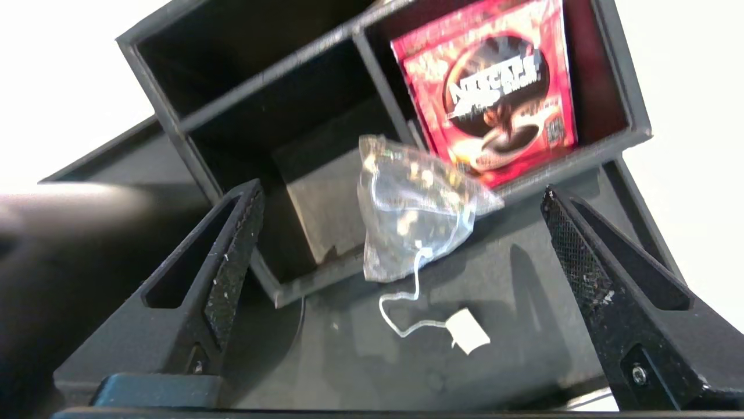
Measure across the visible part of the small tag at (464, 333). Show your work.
Actual size ~ 2.2 cm
Edges: (452, 315), (475, 348)
Size in the image = sqrt((475 - 452)**2 + (348 - 315)**2) = 40 px
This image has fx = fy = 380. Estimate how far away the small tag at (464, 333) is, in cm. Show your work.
Distance = focal length * actual size / size in the image = 380 * 2.2 / 40 = 20.9 cm
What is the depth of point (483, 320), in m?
0.21
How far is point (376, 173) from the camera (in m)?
0.13
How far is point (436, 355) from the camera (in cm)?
21.9
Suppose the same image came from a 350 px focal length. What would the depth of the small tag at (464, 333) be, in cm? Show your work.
Distance = focal length * actual size / size in the image = 350 * 2.2 / 40 = 19.3 cm
